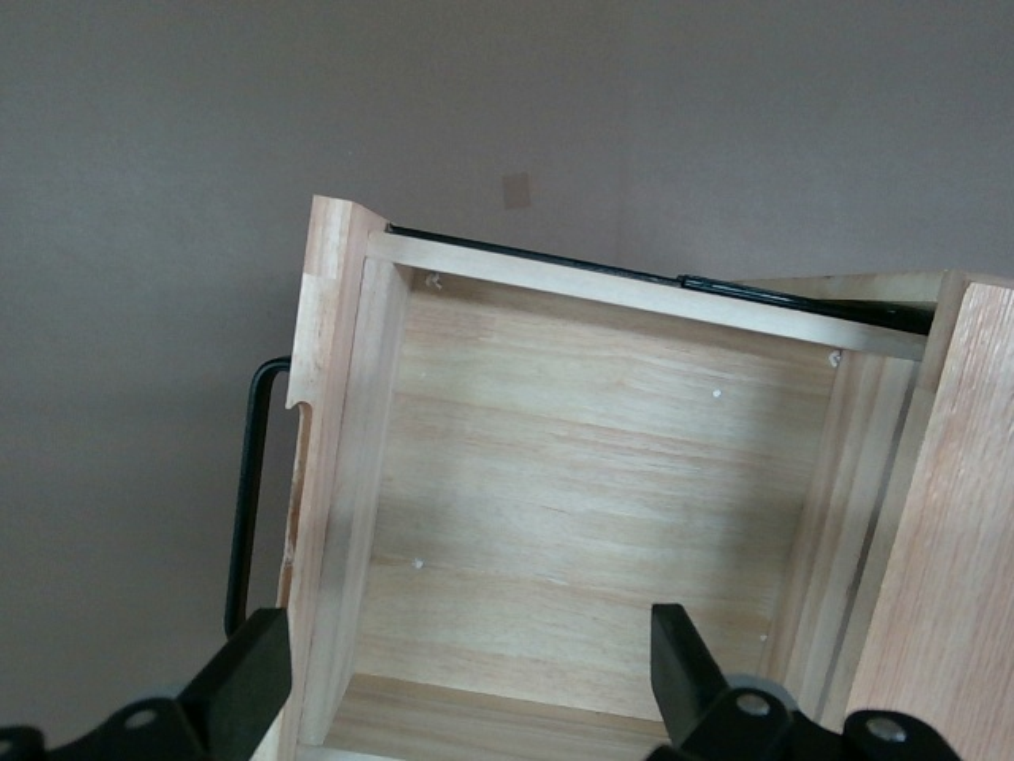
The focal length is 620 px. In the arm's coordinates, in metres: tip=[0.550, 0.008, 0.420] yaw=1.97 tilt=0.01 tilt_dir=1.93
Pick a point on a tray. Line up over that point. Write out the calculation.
Tray: pixel (587, 508)
Where the gripper would land: (487, 419)
Gap right in the picture ~ 0.060 m
Gap up in the picture ~ -0.058 m
Picture right, in the arm's axes = (cos(yaw), sin(yaw)) = (cos(1.97), sin(1.97)) = (-0.389, 0.921)
Picture up, in the arm's axes = (-sin(yaw), cos(yaw)) = (-0.921, -0.389)
Move = gap right * picture right + gap up * picture up = 0.060 * (-0.389, 0.921) + (-0.058) * (-0.921, -0.389) = (0.030, 0.078) m
Goal = tip + move = (0.550, 0.008) + (0.030, 0.078) = (0.580, 0.086) m
Distance to move = sqrt(0.030**2 + 0.078**2) = 0.084 m
Lined up before the move (within 0.02 m)? 0.084 >= 0.02, so no
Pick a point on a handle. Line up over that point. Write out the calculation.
Handle: pixel (246, 493)
Where the gripper would land: (487, 419)
Gap right in the picture ~ -0.127 m
Gap up in the picture ~ -0.028 m
Picture right, in the arm's axes = (cos(yaw), sin(yaw)) = (cos(1.97), sin(1.97)) = (-0.389, 0.921)
Picture up, in the arm's axes = (-sin(yaw), cos(yaw)) = (-0.921, -0.389)
Move = gap right * picture right + gap up * picture up = -0.127 * (-0.389, 0.921) + (-0.028) * (-0.921, -0.389) = (0.075, -0.106) m
Goal = tip + move = (0.550, 0.008) + (0.075, -0.106) = (0.625, -0.098) m
Distance to move = sqrt(0.075**2 + (-0.106)**2) = 0.130 m
Lined up before the move (within 0.02 m)? 0.130 >= 0.02, so no
